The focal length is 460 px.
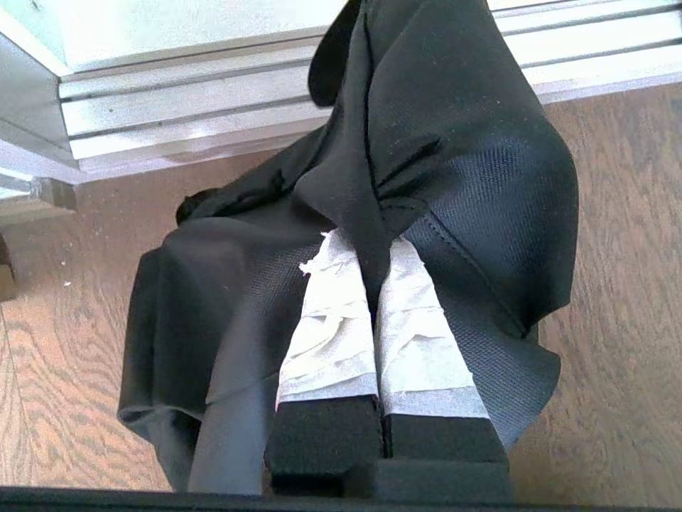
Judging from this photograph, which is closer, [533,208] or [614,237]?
[533,208]

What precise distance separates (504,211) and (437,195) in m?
0.022

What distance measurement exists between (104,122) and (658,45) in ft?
2.182

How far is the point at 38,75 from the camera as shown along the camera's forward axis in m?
0.458

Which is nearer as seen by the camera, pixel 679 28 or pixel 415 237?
pixel 415 237

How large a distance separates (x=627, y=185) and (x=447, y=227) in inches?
25.17

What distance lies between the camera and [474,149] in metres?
0.124

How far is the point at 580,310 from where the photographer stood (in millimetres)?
645

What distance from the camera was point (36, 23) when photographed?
0.448m

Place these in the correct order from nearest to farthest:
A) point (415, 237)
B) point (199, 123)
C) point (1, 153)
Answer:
1. point (415, 237)
2. point (1, 153)
3. point (199, 123)

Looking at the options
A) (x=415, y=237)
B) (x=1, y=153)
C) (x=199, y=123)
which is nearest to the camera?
(x=415, y=237)

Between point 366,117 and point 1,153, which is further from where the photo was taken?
point 1,153

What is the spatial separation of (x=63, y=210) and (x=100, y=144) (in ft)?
0.319

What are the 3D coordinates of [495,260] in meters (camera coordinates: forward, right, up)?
(0.136, 0.044, -0.001)

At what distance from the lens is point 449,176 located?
125 mm

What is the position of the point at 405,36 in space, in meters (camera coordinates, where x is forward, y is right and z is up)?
(0.163, 0.022, 0.076)

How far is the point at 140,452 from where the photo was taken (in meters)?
0.596

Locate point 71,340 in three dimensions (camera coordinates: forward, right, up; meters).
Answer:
(0.578, -0.346, -0.108)

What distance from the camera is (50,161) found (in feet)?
1.436

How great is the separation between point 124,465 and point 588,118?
2.532 ft

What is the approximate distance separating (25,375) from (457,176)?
657 millimetres

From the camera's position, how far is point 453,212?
125mm

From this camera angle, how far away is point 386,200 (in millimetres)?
130
